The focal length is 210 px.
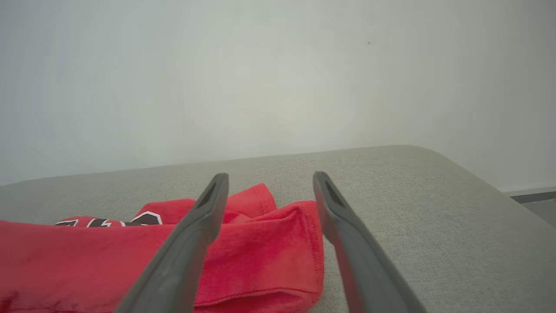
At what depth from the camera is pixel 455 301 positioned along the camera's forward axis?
0.171 meters

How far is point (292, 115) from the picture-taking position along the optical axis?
57.4cm

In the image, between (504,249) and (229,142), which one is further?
(229,142)

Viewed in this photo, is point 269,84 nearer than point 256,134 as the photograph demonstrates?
Yes

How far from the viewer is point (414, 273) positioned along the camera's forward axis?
193mm

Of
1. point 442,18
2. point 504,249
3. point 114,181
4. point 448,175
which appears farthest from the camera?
point 442,18

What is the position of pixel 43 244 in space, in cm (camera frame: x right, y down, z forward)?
(-19.6, 5.9, 16.5)

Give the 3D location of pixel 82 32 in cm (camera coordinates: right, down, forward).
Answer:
(-46.8, -33.3, 47.5)

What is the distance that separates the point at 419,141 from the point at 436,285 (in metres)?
0.539

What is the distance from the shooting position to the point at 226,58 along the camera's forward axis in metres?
0.509

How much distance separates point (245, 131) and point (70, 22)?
482mm

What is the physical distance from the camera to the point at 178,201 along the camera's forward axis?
243 mm

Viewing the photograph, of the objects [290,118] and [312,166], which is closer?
[312,166]

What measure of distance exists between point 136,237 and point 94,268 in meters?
0.038

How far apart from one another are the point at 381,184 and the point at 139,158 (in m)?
0.646

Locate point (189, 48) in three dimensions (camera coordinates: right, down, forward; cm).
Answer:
(-21.5, -29.5, 49.8)

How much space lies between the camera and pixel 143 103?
0.552 metres

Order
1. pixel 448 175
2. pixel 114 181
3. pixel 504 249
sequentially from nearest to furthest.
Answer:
pixel 504 249, pixel 448 175, pixel 114 181

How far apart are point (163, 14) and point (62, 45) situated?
10.80 inches

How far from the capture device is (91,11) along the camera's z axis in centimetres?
45.6

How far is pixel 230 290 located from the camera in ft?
0.526

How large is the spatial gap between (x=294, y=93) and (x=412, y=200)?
38.6 cm

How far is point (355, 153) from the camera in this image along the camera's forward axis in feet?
1.417
